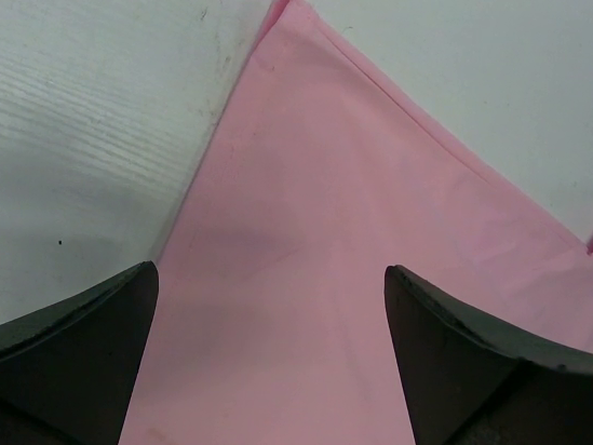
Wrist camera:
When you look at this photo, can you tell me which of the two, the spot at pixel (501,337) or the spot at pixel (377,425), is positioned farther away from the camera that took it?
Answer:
the spot at pixel (377,425)
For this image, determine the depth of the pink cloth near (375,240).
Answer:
about 26.3cm
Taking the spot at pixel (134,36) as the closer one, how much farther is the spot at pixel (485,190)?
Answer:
about 13.7cm
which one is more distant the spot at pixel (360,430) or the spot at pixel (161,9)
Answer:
the spot at pixel (360,430)
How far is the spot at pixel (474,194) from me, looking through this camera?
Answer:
about 30.8cm
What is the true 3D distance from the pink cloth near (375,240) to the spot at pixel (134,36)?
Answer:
about 17.1cm
